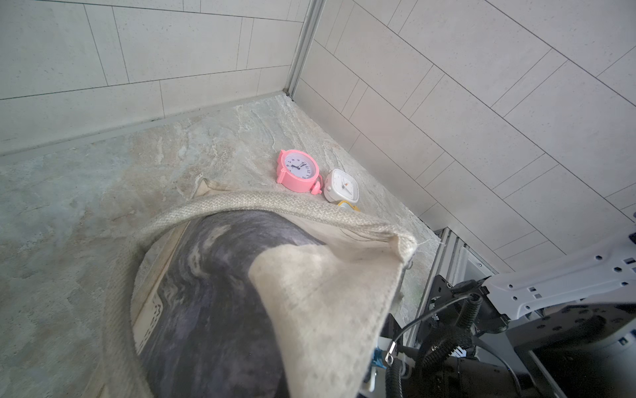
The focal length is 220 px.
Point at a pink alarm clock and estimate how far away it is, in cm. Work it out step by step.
Location: (296, 170)
Opposite edges: (276, 168), (319, 174)
Span in pixels = sqrt((319 - 276)^2 + (174 - 168)^2) = 43 px
Actual span: about 10.8 cm
Distance from the camera = focal length * actual span / span in pixels = 220 * 10.8 / 43 = 55.3 cm
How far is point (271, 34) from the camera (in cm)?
60.9
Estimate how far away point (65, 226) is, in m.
0.33
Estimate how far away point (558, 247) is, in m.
0.58
